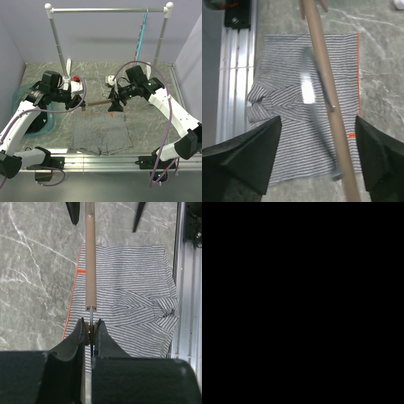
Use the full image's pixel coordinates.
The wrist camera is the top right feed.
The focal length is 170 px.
(1) What's the range from the camera to the blurred silver hook at (x=317, y=125)? Give it in centimeters.
Solution: 38.1
(2) Distance from the end of the fingers to the bar at (x=329, y=92), please. Give it in centimeters.
Solution: 3.7
